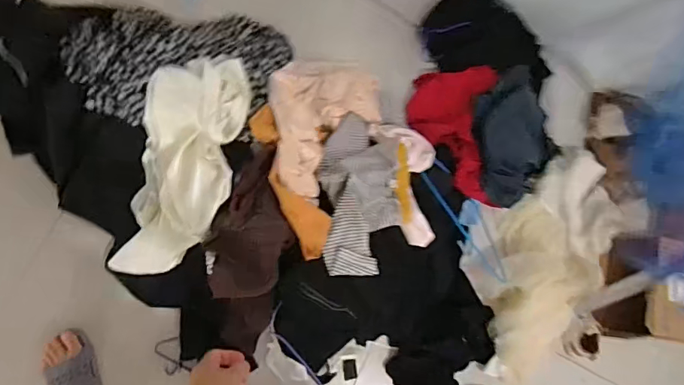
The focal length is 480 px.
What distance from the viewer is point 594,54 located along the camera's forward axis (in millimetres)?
1325

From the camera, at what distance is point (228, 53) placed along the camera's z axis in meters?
1.129

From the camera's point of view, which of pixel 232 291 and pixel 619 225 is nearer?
pixel 232 291

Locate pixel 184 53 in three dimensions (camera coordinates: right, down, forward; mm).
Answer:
(-347, -306, 1059)

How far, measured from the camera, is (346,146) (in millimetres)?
1196

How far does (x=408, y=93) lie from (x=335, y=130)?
263mm

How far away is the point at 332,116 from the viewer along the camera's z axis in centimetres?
119.3

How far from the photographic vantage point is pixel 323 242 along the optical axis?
108.0cm

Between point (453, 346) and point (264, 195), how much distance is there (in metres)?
0.608

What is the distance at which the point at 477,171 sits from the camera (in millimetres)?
1250

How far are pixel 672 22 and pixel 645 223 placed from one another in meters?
0.484

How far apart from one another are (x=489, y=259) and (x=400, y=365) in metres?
0.344

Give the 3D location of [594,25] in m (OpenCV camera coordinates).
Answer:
(0.678, -0.447, 1.306)

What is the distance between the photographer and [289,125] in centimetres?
109.5

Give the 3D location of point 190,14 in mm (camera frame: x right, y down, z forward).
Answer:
(-392, -459, 1239)

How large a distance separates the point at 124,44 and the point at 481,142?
0.885 metres

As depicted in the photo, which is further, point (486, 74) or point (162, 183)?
point (486, 74)

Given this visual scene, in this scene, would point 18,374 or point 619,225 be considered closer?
point 18,374

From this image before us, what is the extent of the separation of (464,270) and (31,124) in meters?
1.080

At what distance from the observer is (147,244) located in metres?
1.077

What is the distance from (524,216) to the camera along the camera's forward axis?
1.308 m
